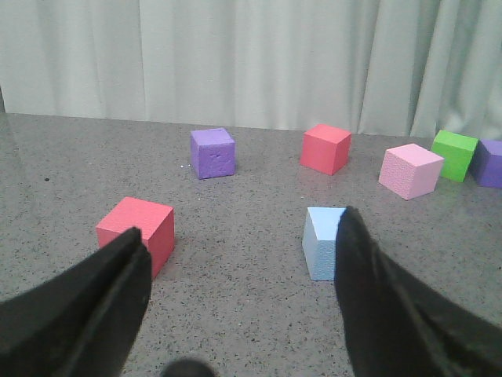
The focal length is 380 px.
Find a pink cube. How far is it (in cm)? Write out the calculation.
Pixel: (154, 217)
Endpoints: (110, 212), (173, 248)
Size in pixels = sqrt((173 - 110)**2 + (248 - 212)**2) = 73 px
Physical size ~ 8.3 cm
Distance from the camera = focal length * physical size / size in pixels = 380 * 8.3 / 73 = 43.2 cm
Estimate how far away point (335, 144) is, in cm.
62.0
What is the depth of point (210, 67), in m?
0.754
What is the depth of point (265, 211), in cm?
54.8
